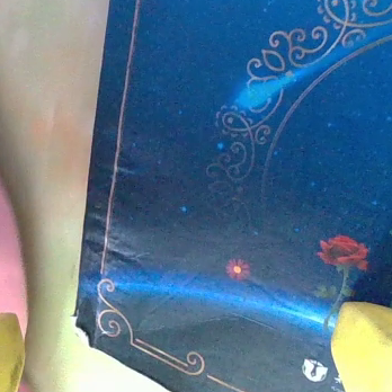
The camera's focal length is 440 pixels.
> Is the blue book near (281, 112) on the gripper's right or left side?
right
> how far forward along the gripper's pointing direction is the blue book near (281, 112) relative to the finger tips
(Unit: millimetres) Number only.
18
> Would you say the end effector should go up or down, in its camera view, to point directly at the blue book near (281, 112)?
up
